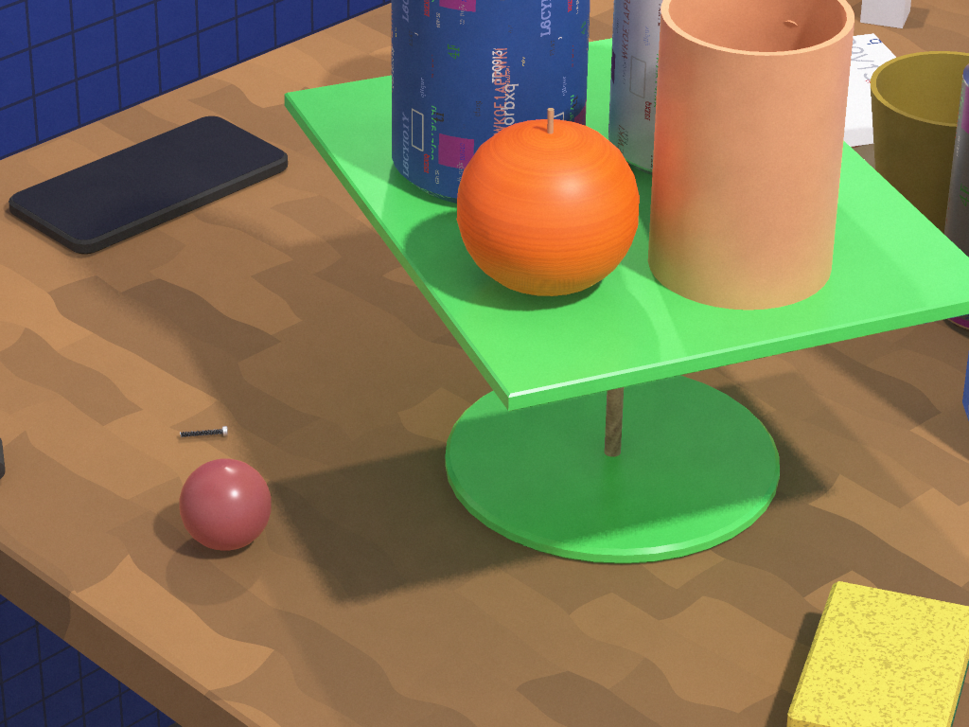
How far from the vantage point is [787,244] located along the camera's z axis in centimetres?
110.8

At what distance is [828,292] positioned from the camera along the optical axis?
3.718 ft

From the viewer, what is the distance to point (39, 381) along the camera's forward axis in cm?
133.7

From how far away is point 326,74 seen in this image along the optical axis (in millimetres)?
1613

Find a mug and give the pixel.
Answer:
(748, 149)

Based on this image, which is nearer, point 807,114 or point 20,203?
point 807,114

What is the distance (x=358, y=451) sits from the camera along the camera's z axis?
1291 mm

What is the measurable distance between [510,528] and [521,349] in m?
0.157

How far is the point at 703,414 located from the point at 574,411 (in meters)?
0.060

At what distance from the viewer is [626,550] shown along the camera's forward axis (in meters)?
1.217

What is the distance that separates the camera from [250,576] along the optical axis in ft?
3.969

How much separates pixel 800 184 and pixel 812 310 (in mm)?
56

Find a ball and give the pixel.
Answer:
(225, 504)

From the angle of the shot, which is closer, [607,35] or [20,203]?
[20,203]

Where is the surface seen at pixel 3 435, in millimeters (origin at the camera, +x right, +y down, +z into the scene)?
(-222, 33, 1298)

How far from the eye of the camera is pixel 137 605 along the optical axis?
1.192 m

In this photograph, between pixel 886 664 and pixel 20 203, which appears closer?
pixel 886 664

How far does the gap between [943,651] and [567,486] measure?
0.664 feet

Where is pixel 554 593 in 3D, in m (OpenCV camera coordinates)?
(0.030, 0.098, 1.203)
